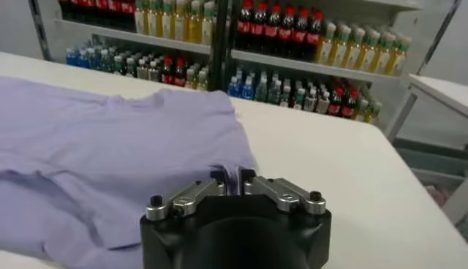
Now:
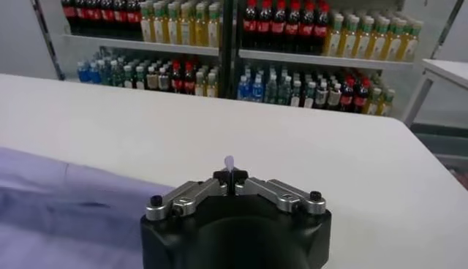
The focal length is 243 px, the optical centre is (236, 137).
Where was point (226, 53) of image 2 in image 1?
[218, 53]
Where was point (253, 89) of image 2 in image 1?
[243, 91]
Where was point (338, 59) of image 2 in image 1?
[328, 68]
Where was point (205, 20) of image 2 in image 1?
[199, 17]
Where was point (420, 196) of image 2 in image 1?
[384, 199]
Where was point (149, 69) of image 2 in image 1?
[140, 61]
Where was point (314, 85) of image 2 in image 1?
[303, 91]
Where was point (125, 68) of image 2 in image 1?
[115, 58]
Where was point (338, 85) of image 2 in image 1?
[327, 94]
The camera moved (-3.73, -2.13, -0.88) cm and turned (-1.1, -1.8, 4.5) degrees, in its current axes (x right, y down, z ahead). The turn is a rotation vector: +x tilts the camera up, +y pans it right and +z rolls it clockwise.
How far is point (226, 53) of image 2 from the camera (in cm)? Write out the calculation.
Match in image 1: (218, 53)
Lens distortion: small
Corrected for the turn = (218, 53) rotated by (1.1, 1.8, -4.5) degrees = (219, 49)
Disparity in x = 219 - 226 = -7 px, too small to triangulate
Estimated depth ≈ 121.3 cm
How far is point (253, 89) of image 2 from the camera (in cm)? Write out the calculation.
Match in image 1: (243, 91)
Lens distortion: small
Corrected for the turn = (243, 91) rotated by (1.1, 1.8, -4.5) degrees = (247, 85)
Disparity in x = 247 - 253 = -6 px, too small to triangulate
Estimated depth ≈ 137.0 cm
